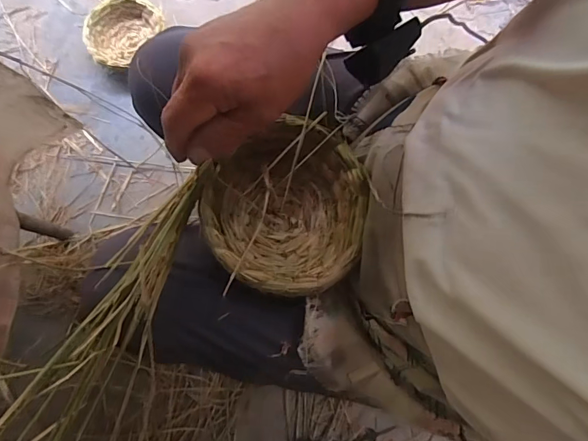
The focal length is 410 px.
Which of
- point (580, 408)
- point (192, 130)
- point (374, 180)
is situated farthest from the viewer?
point (374, 180)

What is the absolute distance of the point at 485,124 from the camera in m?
0.290

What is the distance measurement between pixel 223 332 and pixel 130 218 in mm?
577

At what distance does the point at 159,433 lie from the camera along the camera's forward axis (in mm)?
798

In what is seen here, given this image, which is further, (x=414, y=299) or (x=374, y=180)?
(x=374, y=180)

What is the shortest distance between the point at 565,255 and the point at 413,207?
10.3 cm

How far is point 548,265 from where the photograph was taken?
24.3cm

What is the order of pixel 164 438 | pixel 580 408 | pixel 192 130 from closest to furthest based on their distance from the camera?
pixel 580 408, pixel 192 130, pixel 164 438

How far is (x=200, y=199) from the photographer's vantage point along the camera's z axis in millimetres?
379

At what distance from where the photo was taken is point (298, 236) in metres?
0.435

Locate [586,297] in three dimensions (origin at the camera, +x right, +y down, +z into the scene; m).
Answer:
(0.157, 0.041, 0.226)

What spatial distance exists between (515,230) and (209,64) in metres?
0.220

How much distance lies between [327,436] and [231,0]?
1.005m

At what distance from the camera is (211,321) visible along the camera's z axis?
0.391m

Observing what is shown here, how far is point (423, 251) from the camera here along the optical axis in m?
0.303

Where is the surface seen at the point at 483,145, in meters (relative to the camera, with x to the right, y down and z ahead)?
(0.131, -0.052, 0.284)

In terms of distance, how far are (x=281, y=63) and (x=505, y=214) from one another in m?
0.175

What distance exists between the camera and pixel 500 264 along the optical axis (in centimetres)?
26.5

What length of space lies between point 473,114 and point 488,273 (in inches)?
4.65

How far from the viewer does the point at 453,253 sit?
28.8 cm

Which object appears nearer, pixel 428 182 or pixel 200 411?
pixel 428 182

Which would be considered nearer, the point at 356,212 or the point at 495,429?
the point at 495,429

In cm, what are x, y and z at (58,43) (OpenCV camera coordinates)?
(-55.7, -41.7, 94.4)
